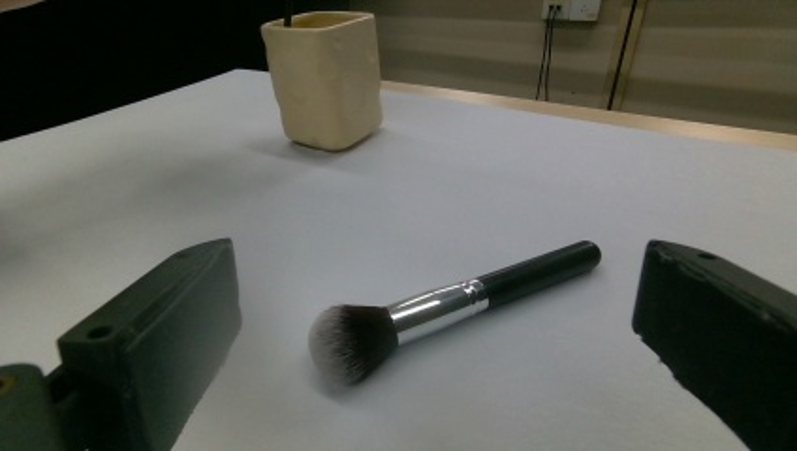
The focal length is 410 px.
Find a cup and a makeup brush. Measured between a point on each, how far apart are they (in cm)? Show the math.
Cup: pixel (322, 51), depth: about 32.5 cm
Makeup brush: pixel (358, 333), depth: about 17.9 cm
Gap across the image: about 19.1 cm
Depth gap = 32.5 - 17.9 = 14.6 cm
Straight-line distance = sqrt(gap across the image^2 + depth gap^2) = sqrt(19.1^2 + 14.6^2) = 24.0 cm
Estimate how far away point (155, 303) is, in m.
0.065
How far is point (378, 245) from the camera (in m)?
0.264
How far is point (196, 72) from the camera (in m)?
0.909
